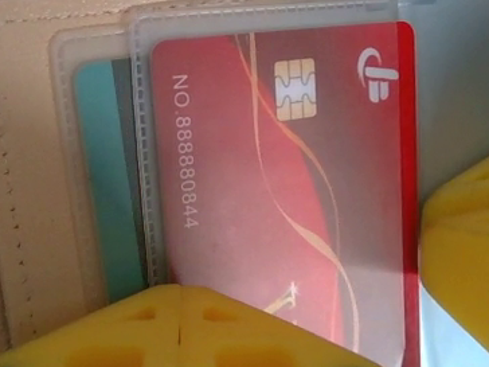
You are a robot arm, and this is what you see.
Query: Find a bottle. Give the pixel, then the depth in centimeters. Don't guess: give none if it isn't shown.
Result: none
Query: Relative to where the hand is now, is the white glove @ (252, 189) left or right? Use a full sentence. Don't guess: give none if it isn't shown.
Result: none
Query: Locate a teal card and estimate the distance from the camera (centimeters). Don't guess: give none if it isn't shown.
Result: (105, 183), 8.7cm
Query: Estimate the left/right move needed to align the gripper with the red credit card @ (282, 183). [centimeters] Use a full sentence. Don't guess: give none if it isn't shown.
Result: With respect to the gripper tips, the lateral displacement of the red credit card @ (282, 183) is 1.9cm right.
